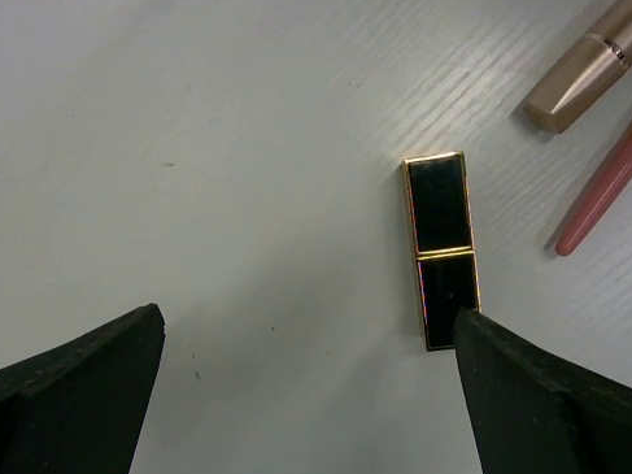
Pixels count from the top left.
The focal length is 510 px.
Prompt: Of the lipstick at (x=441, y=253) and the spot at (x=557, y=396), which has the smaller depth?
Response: The spot at (x=557, y=396)

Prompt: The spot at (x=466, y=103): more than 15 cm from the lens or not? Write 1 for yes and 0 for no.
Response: 1

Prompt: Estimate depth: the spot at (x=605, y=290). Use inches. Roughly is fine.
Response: 8 in

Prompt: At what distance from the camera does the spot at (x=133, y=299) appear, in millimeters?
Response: 227 mm

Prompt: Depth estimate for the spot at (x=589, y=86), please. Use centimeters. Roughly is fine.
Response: 18 cm

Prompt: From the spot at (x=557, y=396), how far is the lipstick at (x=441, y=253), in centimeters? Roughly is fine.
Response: 11 cm

